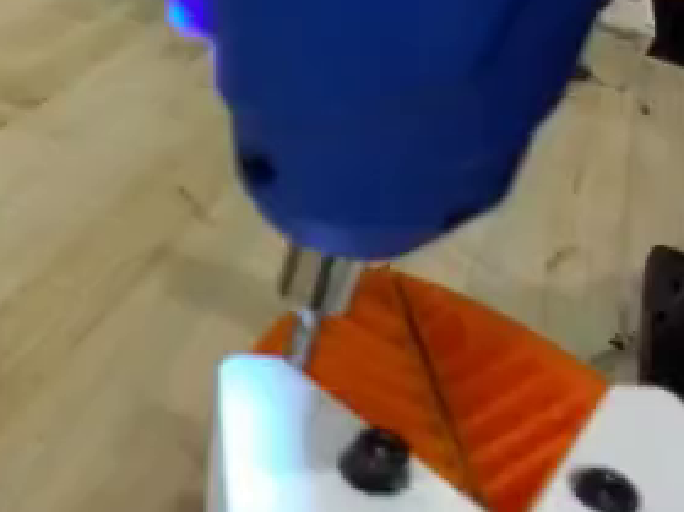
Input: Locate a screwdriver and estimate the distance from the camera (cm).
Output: (418, 11), 9.0 cm
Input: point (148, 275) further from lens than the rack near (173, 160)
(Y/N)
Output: rack not visible
